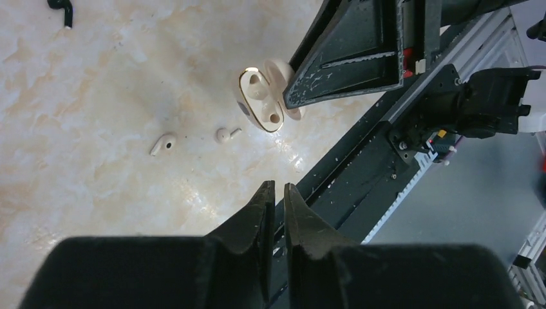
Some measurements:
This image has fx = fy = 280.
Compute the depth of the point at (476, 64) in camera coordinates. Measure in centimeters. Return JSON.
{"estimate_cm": 53.6}
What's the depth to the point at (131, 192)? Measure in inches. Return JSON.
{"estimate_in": 12.1}
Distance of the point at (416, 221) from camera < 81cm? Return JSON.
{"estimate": true}
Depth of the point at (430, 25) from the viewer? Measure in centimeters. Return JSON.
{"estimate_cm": 16.7}
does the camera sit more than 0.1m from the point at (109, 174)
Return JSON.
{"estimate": true}
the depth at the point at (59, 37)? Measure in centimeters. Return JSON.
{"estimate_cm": 26.9}
